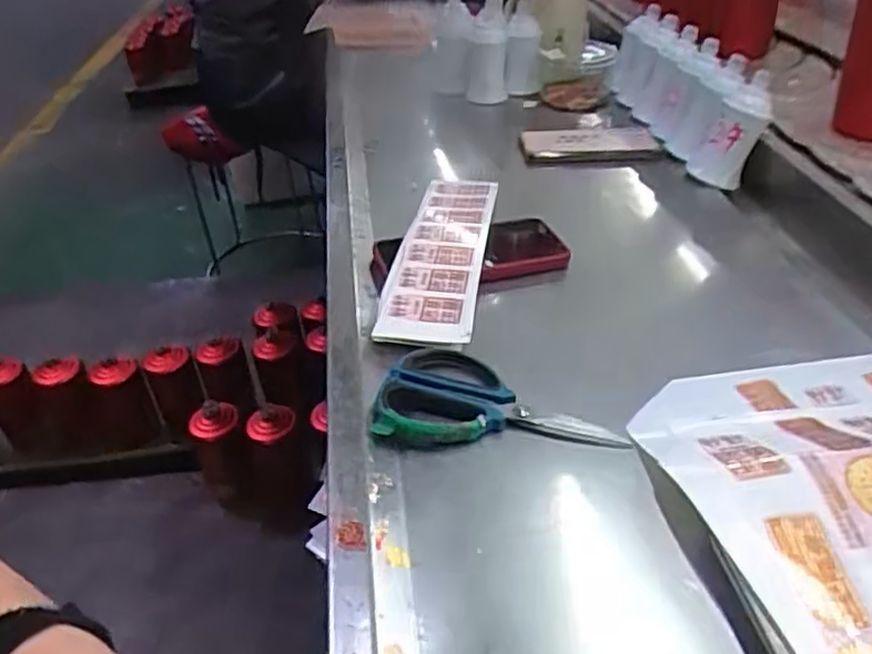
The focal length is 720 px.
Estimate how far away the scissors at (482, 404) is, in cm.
48.4
